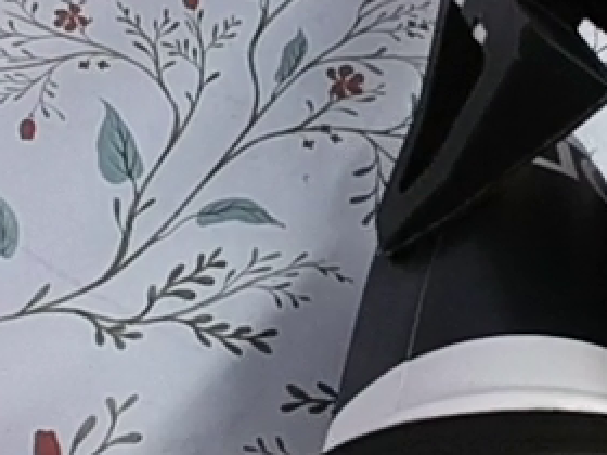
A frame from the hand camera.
Give the depth of the spot at <597, 334> relative to the camera. Answer in mm. Number only.
Answer: 133
The spot at <20, 161> is how far from the camera in mm? Number only.
Answer: 220
The spot at <68, 59> closer than 100 mm to the lens? Reply YES or NO.
Answer: NO.
The spot at <395, 83> is how far from the camera in mm? Number only.
Answer: 274
At what distance from the camera does the spot at <274, 42> appear in mm? Number only.
Answer: 269
does the spot at <365, 85> exceed 200 mm in distance from the camera
Reply YES or NO.
Answer: YES.
What's the camera's distance to the spot at <330, 9> in mm? Number only.
Answer: 285
